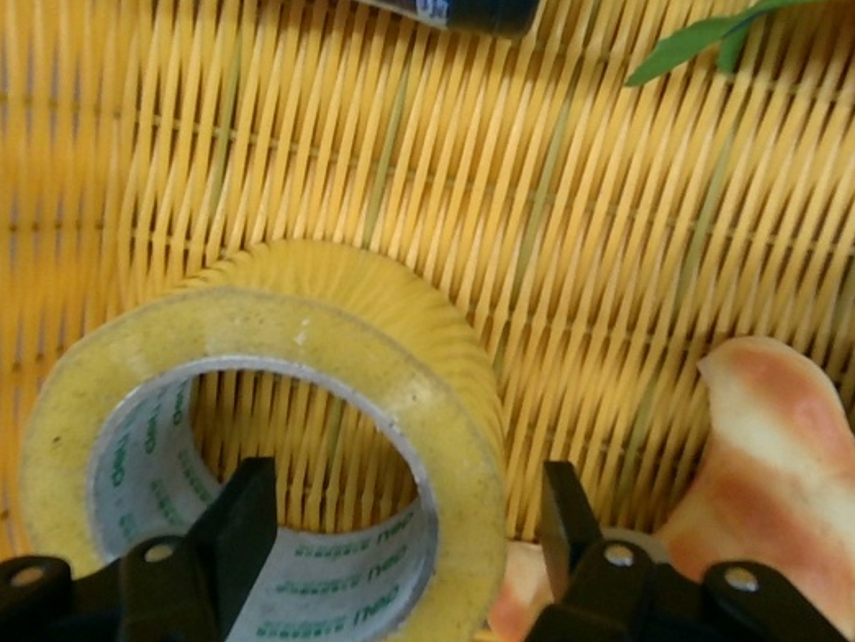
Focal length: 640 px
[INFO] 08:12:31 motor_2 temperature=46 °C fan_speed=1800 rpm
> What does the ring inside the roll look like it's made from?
It looks like cardboard, with a pale printed lining.
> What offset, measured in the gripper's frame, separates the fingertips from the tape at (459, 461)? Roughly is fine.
0 inches right, 1 inch up and 1 inch back in the gripper frame.
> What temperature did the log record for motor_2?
The log recorded 46 °C for motor_2.
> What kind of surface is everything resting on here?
Everything rests on a yellow woven surface that looks like wicker or bamboo.
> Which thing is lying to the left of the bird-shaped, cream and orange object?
The roll of tape
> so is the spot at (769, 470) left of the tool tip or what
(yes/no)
no
